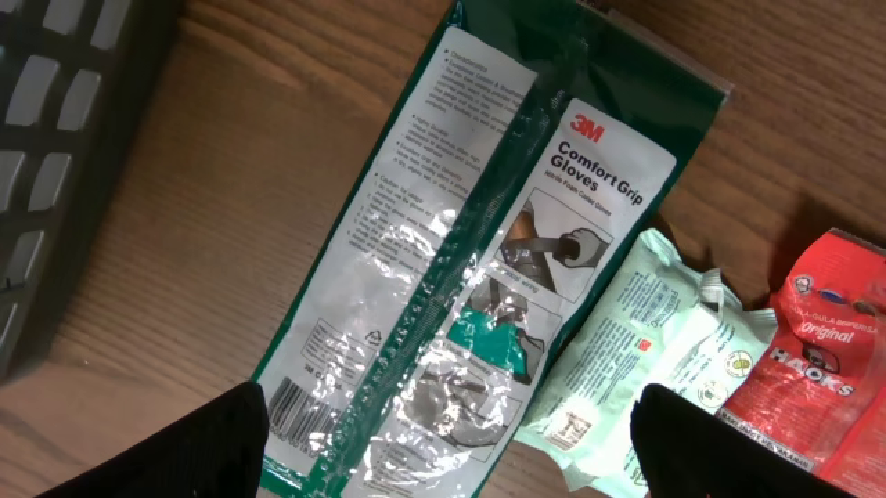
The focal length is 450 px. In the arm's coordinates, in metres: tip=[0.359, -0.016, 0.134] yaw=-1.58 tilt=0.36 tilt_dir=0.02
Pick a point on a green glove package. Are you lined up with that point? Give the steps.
Green glove package: pixel (546, 129)
Spot straight below the gripper: (447, 292)
Error right in the image ≈ 0.045 m
Error up in the image ≈ 0.078 m
Image right, in the arm's axes = (cos(yaw), sin(yaw)) = (cos(-1.58), sin(-1.58)) = (-0.009, -1.000)
Image up, in the arm's axes = (-sin(yaw), cos(yaw)) = (1.000, -0.009)
Move = error right × image right + error up × image up = 0.045 × (-0.009, -1.000) + 0.078 × (1.000, -0.009) = (0.078, -0.046) m
Target = tip + move = (0.359, -0.016) + (0.078, -0.046) = (0.437, -0.062) m
Distance to move = √(0.078² + (-0.046)²) = 0.091 m
Lined up (within 0.02 m)? 0.091 ≥ 0.02, so no
